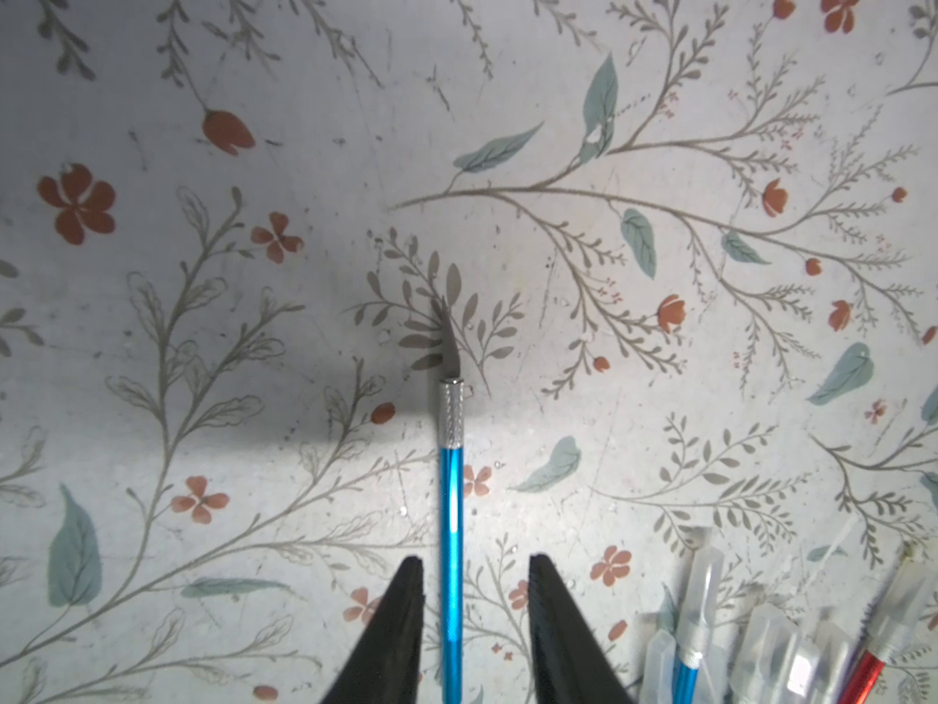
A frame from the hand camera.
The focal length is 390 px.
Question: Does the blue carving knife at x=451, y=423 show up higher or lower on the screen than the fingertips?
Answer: Higher.

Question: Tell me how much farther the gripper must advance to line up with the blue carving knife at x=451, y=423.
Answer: Roughly 4.1 centimeters.

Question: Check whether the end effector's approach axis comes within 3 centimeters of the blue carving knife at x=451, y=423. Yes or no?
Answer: yes

